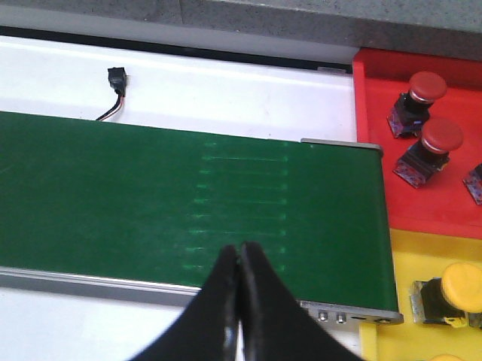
Along the approach vector, what's the offset from the TCP to the glossy green conveyor belt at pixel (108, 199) (inches)? 7.5 in along the approach axis.
L/R offset to the glossy green conveyor belt from the tips (inches)? From here, 4.6 in to the left.
How far must you still advance to be level with the smooth red tray at pixel (440, 207) (inches)? Roughly 10.4 in.
